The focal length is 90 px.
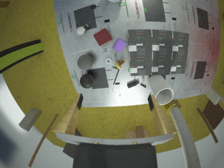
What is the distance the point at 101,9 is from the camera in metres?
0.238

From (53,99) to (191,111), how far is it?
3.282m

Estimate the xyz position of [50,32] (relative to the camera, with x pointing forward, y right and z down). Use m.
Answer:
(1.076, -0.982, -0.816)

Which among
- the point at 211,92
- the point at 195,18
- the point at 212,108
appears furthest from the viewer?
the point at 212,108

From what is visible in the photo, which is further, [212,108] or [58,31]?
[212,108]

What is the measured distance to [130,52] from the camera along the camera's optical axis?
288 mm

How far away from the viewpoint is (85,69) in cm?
30.0

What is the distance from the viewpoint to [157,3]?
20.1 cm

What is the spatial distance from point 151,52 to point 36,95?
2.650 meters

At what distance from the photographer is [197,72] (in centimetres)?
29.9

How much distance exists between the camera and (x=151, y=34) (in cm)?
24.7

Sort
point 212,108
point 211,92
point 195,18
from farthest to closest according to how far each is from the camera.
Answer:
point 212,108 → point 211,92 → point 195,18

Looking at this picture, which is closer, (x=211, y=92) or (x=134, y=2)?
(x=134, y=2)

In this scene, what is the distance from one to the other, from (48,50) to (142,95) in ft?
5.252

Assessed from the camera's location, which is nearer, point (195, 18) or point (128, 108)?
point (195, 18)

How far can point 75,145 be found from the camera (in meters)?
2.004

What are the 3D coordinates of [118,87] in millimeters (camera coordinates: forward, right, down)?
(385, 28, 17)

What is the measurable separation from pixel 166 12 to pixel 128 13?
0.139m

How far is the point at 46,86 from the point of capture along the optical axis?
1.630 meters

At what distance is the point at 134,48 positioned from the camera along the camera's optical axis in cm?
27.9

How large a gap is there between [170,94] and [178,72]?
10.6cm

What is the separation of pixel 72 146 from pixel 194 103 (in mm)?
3168

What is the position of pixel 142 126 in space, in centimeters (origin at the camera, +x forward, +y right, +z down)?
(188.2, 69.2, 96.9)
